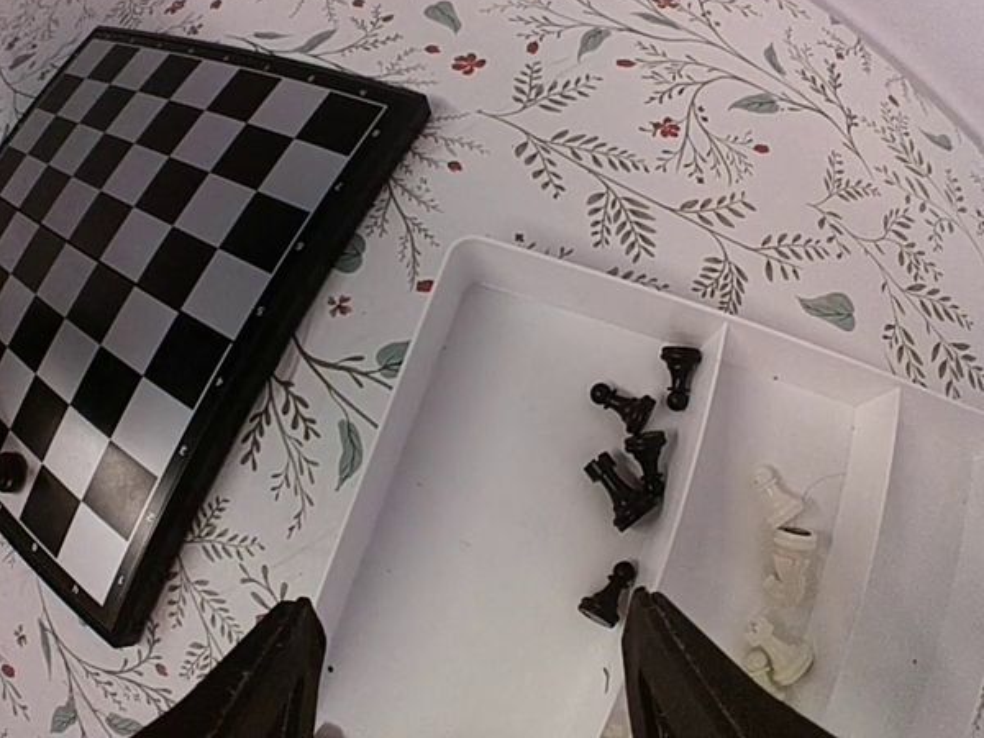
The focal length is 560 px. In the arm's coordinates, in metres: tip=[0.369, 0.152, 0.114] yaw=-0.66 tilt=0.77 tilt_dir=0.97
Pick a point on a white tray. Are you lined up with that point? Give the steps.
White tray: at (476, 542)
Spot straight below the gripper: (485, 575)
Offset right in the image ≈ -0.003 m
Offset up in the image ≈ 0.013 m
Image right, in the arm's axes = (cos(yaw), sin(yaw)) = (cos(-0.66), sin(-0.66)) = (0.790, -0.613)
Image up, in the arm's axes = (-sin(yaw), cos(yaw)) = (0.613, 0.790)
Move = offset right × image right + offset up × image up = -0.003 × (0.790, -0.613) + 0.013 × (0.613, 0.790) = (0.006, 0.012) m
New position = tip + move = (0.369, 0.152) + (0.006, 0.012) = (0.375, 0.164) m
Distance to move = √(0.006² + 0.012²) = 0.013 m
Lined up (within 0.02 m)? 0.013 < 0.02, so yes
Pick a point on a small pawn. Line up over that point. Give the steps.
Small pawn: at (599, 607)
Spot straight below the gripper: (485, 575)
Offset right in the image ≈ 0.040 m
Offset up in the image ≈ -0.014 m
Image right, in the arm's axes = (cos(yaw), sin(yaw)) = (cos(-0.66), sin(-0.66)) = (0.790, -0.613)
Image up, in the arm's axes = (-sin(yaw), cos(yaw)) = (0.613, 0.790)
Move = offset right × image right + offset up × image up = 0.040 × (0.790, -0.613) + (-0.014) × (0.613, 0.790) = (0.023, -0.036) m
New position = tip + move = (0.369, 0.152) + (0.023, -0.036) = (0.392, 0.116) m
Distance to move = √(0.023² + (-0.036)²) = 0.043 m
Lined up before moving (within 0.02 m)? 0.043 ≥ 0.02, so no
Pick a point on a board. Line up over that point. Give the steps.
Board: at (133, 261)
Spot straight below the gripper: (485, 575)
Offset right in the image ≈ -0.158 m
Offset up in the image ≈ 0.132 m
Image right, in the arm's axes = (cos(yaw), sin(yaw)) = (cos(-0.66), sin(-0.66)) = (0.790, -0.613)
Image up, in the arm's axes = (-sin(yaw), cos(yaw)) = (0.613, 0.790)
Move = offset right × image right + offset up × image up = -0.158 × (0.790, -0.613) + 0.132 × (0.613, 0.790) = (-0.044, 0.201) m
New position = tip + move = (0.369, 0.152) + (-0.044, 0.201) = (0.325, 0.353) m
Distance to move = √((-0.044)² + 0.201²) = 0.206 m
Lined up before moving (within 0.02 m)? 0.206 ≥ 0.02, so no
